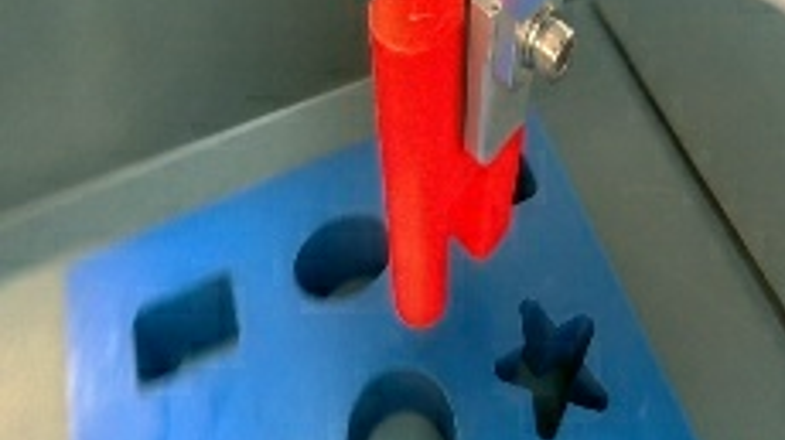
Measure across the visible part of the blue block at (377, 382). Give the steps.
Physical span ~ 24.2 cm
Edge pixels: (69, 382), (663, 382)
Span in pixels = 663 - 69 = 594 px
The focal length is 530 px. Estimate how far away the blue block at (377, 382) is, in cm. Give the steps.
Distance = focal length * physical span / span in pixels = 530 * 24.2 / 594 = 21.6 cm
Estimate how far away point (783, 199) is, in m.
0.28
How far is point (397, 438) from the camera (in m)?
0.25
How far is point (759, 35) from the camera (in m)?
0.29
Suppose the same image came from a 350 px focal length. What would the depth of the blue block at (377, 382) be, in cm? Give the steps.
Distance = focal length * physical span / span in pixels = 350 * 24.2 / 594 = 14.3 cm
